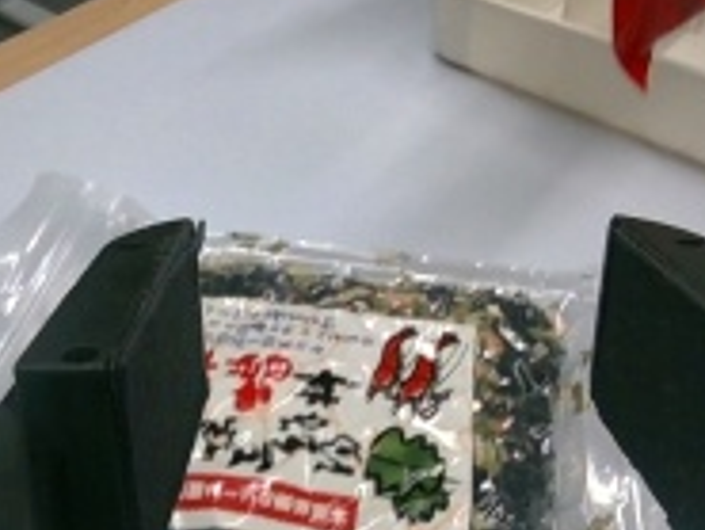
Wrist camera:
**Question:** Depth check: which is nearer the camera, the surface at [241, 337] or the surface at [85, 165]?
**Answer:** The surface at [241, 337]

**Question:** distance from camera to the surface at [649, 268]?
**Answer:** Approximately 9.6 cm

**Question:** Which has the larger distance to the camera, the surface at [520, 93] or the surface at [150, 409]?
**Answer:** The surface at [520, 93]

